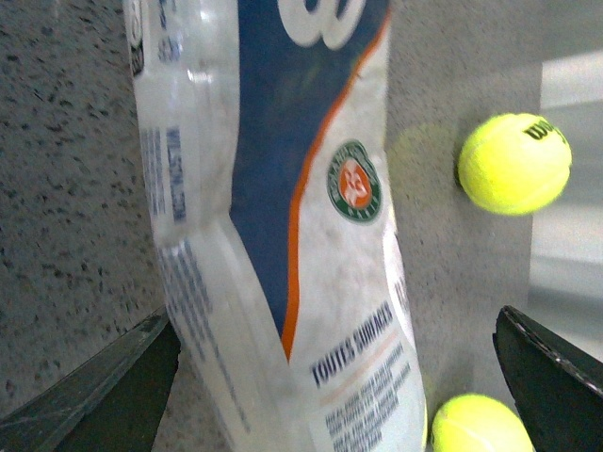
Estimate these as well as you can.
<question>The round red-green emblem at (x=353, y=182) is how far from the camera (centimeters)? Round it.</question>
<answer>12 cm</answer>
<question>I want to know how far the spot at pixel (x=443, y=139) is from the camera. In centimeters, please. Round it.</question>
<answer>26 cm</answer>
<question>Let me know the depth of the spot at pixel (x=309, y=191). In centimeters, please. Round it.</question>
<answer>10 cm</answer>
<question>How far from the camera would you say the spot at pixel (x=220, y=58) is (centimeters)? Round it.</question>
<answer>8 cm</answer>
<question>The spot at pixel (x=170, y=239) or the spot at pixel (x=104, y=306): which one is farther away from the camera?</question>
<answer>the spot at pixel (x=104, y=306)</answer>
